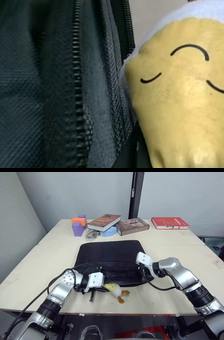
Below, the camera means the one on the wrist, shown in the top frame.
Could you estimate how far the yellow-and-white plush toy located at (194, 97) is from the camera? 0.066 m
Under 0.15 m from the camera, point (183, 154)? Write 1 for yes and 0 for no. 1
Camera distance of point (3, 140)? 0.082 m
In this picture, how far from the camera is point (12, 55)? 0.104 m
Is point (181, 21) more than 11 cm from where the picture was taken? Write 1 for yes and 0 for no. 0
